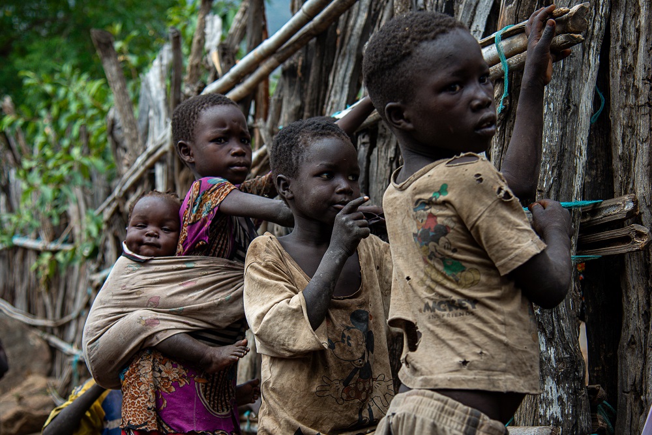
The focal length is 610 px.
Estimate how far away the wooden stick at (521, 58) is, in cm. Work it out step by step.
Edge pixels: (490, 75), (581, 34)
Real span ~ 35.2 cm
Apparent span = sqrt((581 - 490)**2 + (75 - 34)**2) = 100 px
Depth = focal length * real span / apparent span = 610 * 35.2 / 100 = 214.7 cm
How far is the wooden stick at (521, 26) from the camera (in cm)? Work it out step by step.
Edge pixels: (480, 39), (589, 7)
Real span ~ 34.2 cm
Apparent span = sqrt((589 - 480)**2 + (39 - 7)**2) = 114 px
Depth = focal length * real span / apparent span = 610 * 34.2 / 114 = 183.0 cm
